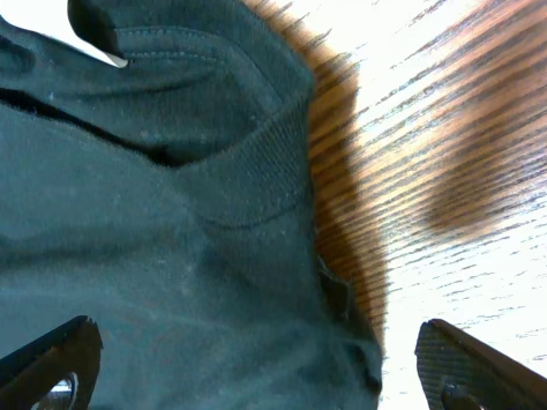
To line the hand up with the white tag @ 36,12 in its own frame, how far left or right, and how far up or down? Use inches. left: 3 inches / up: 3 inches
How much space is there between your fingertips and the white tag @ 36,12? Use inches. 5 inches
